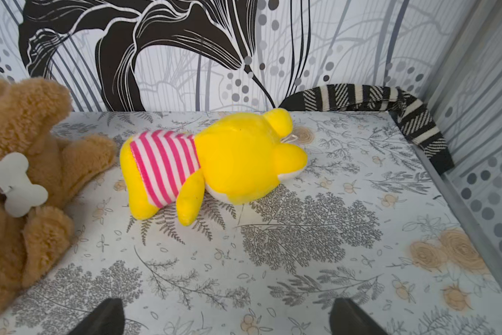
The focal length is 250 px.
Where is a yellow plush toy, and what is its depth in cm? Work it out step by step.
Location: (236, 161)
Edge pixels: (127, 186), (303, 151)
Apparent span = √((303 - 127)² + (186 - 151)²) = 179 px
Real span ≈ 18.7 cm
Depth = focal length × real span / apparent span = 250 × 18.7 / 179 = 26.1 cm
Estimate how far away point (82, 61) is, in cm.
42.7
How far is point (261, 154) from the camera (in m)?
0.256
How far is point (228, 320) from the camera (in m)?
0.219
